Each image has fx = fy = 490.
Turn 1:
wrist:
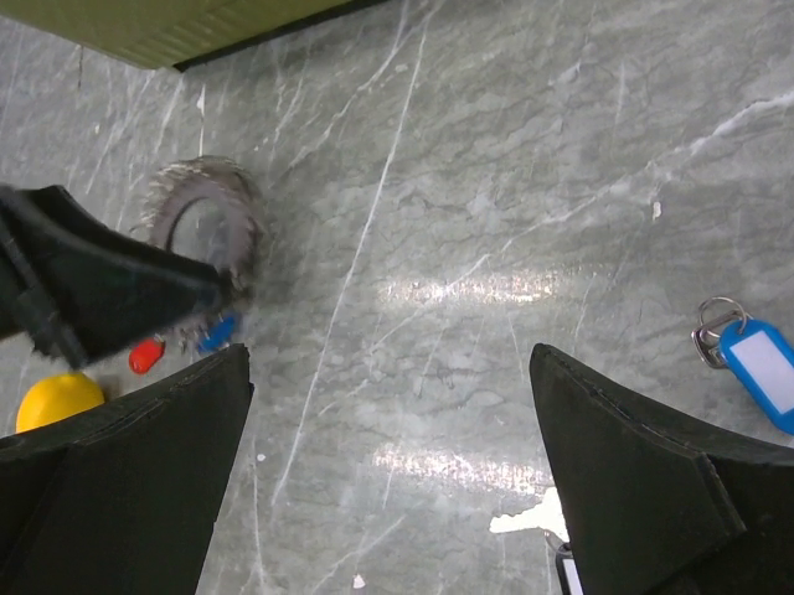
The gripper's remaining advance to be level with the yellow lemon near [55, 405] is 10.7 cm.
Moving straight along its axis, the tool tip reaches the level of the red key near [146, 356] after 14.3 cm.
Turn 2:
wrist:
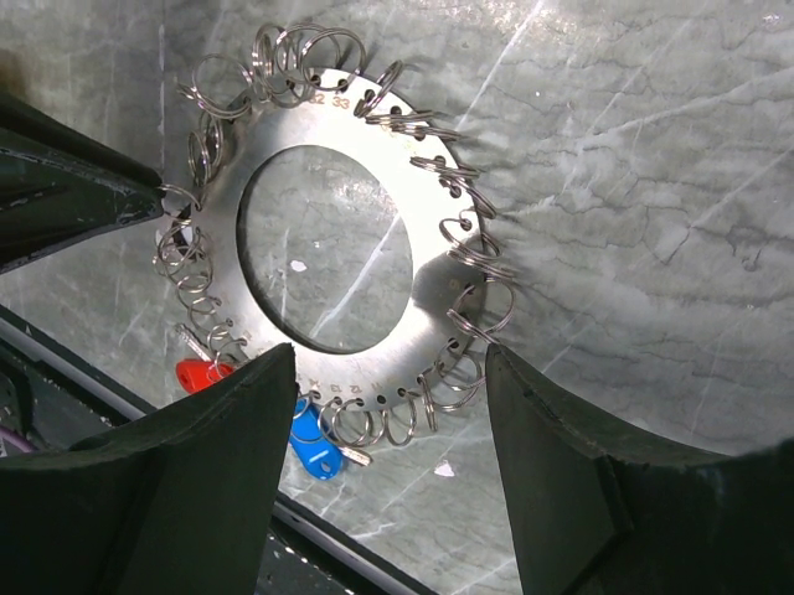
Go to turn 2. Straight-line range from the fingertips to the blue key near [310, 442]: 10.4 cm.
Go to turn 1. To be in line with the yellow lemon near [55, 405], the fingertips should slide 29.3 cm to the left.
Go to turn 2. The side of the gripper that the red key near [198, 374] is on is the left.
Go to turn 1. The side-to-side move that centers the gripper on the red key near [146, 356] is 21.8 cm to the left.
